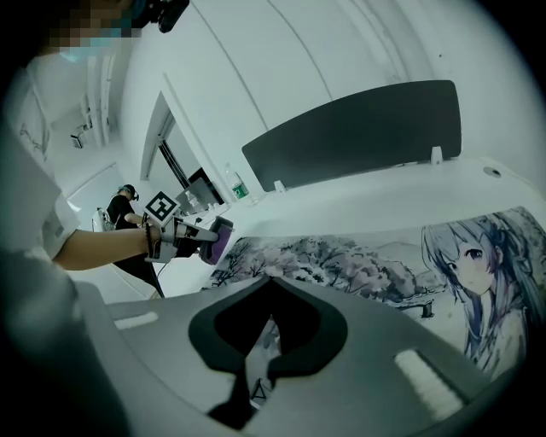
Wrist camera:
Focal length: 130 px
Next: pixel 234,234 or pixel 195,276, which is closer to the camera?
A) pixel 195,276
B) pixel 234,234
A
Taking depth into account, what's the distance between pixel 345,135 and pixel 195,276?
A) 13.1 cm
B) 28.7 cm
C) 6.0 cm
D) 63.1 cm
D
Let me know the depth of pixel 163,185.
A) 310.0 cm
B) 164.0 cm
B
